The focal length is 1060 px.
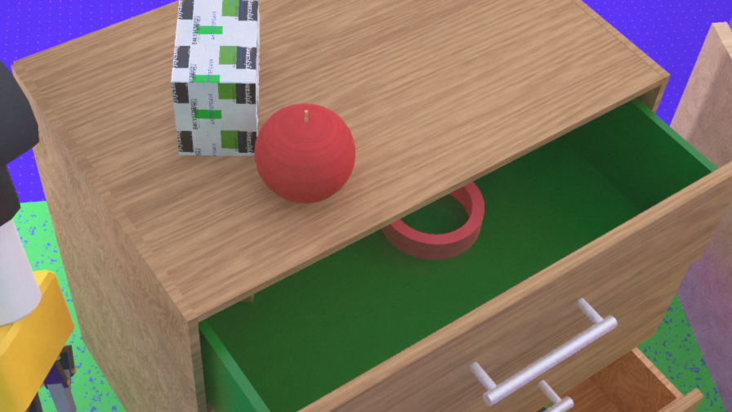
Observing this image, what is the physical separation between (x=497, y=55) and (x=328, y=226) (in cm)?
25.5

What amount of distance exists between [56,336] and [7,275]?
8.5 cm

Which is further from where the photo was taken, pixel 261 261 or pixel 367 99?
pixel 367 99

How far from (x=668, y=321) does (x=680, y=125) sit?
293mm

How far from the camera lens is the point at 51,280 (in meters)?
0.81

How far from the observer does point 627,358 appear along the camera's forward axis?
1.17m

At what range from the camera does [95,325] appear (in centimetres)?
113.0

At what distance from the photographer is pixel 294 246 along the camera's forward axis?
31.98 inches

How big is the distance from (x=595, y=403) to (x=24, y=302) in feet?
2.37

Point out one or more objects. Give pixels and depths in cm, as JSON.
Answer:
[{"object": "box", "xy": [216, 77], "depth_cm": 80.5}]

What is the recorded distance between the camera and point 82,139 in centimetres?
86.8

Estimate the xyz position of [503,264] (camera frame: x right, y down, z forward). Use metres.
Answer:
(0.129, 0.055, 0.993)

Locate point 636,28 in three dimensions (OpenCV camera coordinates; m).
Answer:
(0.716, -0.470, 2.803)

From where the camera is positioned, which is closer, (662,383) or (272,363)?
(272,363)

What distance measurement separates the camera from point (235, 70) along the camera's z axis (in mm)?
811

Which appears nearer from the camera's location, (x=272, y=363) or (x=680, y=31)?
(x=272, y=363)

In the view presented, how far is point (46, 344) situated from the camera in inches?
31.04

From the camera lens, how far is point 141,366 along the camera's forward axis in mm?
997
